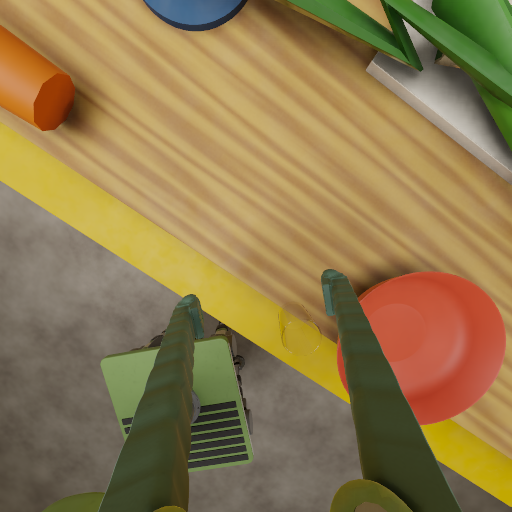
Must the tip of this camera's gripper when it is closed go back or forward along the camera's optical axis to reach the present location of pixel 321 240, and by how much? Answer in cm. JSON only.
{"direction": "forward", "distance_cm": 11.4}

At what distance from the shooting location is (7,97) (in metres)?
0.24

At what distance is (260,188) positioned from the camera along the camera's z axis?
0.33m

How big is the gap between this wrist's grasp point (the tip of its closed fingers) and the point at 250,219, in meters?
0.16

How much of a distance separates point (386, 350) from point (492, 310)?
164mm

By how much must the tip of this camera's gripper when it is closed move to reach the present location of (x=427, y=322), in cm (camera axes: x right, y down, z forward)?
(30.9, 7.2, 12.3)

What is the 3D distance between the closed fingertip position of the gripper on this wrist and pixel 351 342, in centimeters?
13.8

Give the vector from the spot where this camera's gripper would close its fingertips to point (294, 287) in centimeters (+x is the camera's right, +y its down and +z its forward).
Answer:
(6.5, 0.8, 12.6)

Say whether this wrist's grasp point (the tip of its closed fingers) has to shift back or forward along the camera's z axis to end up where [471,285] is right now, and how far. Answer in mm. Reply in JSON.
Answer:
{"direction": "forward", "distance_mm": 58}

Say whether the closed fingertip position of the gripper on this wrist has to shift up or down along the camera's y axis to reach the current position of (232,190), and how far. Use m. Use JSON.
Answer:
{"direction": "up", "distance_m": 0.164}

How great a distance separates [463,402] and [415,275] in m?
0.23

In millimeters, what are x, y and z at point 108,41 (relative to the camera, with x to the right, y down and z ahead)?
(-235, -342, 305)

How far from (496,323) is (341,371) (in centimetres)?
24.8

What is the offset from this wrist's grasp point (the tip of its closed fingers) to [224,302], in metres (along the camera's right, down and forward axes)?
(-0.076, 0.053, 0.194)

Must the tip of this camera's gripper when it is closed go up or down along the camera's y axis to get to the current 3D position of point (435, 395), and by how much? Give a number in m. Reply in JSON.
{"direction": "down", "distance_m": 0.196}

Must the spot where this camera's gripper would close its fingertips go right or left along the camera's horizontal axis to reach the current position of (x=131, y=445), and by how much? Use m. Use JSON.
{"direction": "left", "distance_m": 0.049}

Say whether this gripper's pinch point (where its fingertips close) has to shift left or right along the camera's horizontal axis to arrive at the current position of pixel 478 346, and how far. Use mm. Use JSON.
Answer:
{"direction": "right", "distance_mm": 367}

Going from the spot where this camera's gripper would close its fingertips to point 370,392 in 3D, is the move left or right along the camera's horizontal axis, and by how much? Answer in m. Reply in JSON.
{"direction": "right", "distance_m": 0.035}

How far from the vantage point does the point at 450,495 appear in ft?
0.14

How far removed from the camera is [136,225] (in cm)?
40.3
